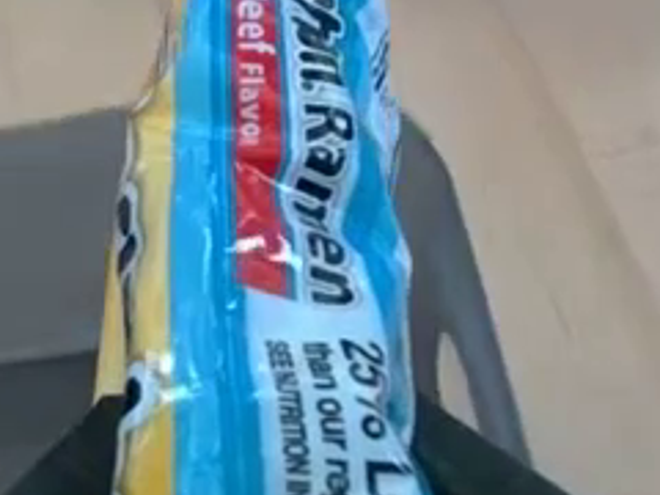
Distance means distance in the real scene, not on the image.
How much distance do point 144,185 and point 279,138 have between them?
0.043 feet

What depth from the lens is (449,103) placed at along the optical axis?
0.231 meters

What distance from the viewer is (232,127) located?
8.2 cm

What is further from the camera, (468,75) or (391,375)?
(468,75)

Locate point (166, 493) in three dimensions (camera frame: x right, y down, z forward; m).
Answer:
(-0.012, 0.018, 0.063)

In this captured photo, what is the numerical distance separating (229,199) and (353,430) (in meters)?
0.023

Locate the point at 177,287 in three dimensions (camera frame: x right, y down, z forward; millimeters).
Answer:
(-13, 3, 72)

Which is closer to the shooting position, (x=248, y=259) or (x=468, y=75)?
(x=248, y=259)

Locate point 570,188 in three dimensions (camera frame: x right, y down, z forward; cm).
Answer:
(5.3, -1.3, 21.8)

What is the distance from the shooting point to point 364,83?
0.091 meters

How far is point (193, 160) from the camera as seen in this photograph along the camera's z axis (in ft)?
0.263

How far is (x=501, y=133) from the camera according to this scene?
0.226 metres

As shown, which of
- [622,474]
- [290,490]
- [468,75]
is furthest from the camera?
[468,75]

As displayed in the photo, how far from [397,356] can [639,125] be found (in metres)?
0.167

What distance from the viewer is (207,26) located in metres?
0.090

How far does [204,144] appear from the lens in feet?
0.266

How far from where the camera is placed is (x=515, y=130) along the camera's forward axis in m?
0.226

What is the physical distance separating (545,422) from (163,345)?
13.6 cm

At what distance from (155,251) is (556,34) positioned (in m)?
0.186

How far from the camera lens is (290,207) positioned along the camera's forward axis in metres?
0.079

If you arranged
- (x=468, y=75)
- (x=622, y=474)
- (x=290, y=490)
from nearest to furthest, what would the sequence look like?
(x=290, y=490), (x=622, y=474), (x=468, y=75)
